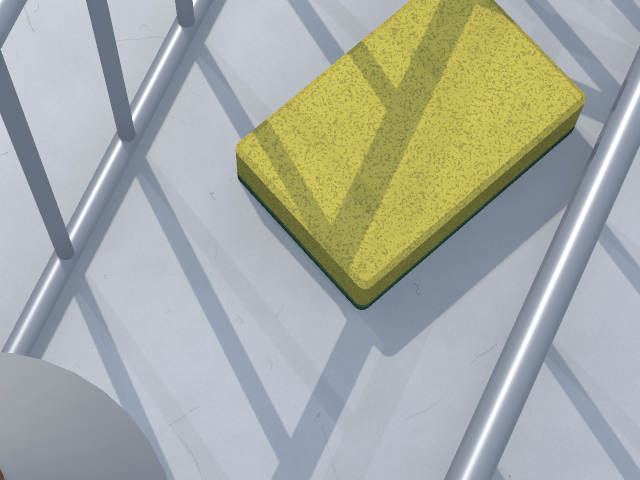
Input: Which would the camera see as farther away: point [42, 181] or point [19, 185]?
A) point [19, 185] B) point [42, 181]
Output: A) point [19, 185]
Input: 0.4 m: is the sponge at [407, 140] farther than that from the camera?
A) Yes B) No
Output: A) Yes
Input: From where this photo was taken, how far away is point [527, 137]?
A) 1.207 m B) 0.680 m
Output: B) 0.680 m
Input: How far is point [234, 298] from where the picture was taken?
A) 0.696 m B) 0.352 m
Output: A) 0.696 m
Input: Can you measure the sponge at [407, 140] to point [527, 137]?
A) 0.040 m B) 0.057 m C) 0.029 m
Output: A) 0.040 m
